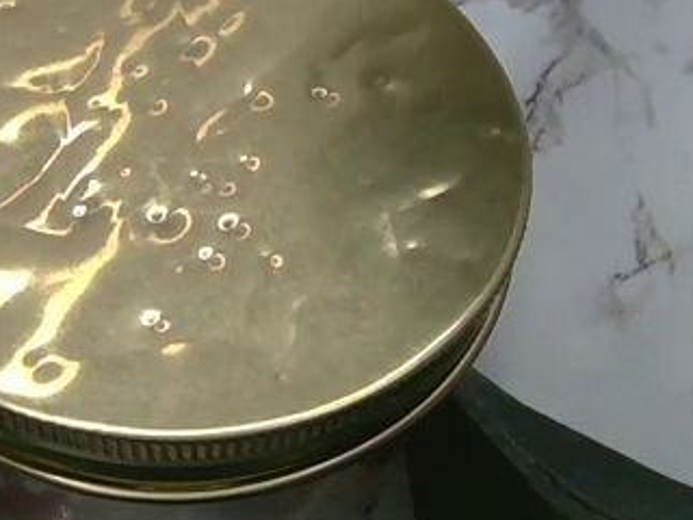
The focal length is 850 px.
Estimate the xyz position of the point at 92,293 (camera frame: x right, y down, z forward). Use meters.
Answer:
(-0.025, 0.003, 0.080)

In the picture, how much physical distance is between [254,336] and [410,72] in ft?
0.14

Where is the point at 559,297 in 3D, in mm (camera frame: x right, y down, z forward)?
(42, 8, 176)

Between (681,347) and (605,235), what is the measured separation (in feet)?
0.09

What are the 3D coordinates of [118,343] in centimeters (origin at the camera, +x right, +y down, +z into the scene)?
(-2.1, 0.8, 7.7)

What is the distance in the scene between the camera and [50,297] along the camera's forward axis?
7.9 cm

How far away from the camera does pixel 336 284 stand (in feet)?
0.28

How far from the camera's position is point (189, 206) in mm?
88

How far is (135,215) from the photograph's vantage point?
0.09 meters

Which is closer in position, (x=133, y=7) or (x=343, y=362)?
(x=343, y=362)

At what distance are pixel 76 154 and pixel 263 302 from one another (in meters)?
0.03

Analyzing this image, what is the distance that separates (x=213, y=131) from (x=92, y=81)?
0.052 ft

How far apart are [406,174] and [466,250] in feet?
0.04

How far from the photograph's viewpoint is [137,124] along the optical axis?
3.65 inches

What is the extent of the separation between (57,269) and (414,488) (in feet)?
0.25

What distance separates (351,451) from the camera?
0.09 metres

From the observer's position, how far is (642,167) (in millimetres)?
203

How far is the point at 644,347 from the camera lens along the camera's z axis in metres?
0.17

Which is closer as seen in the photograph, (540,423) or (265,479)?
(265,479)

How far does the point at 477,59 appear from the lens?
4.20 inches
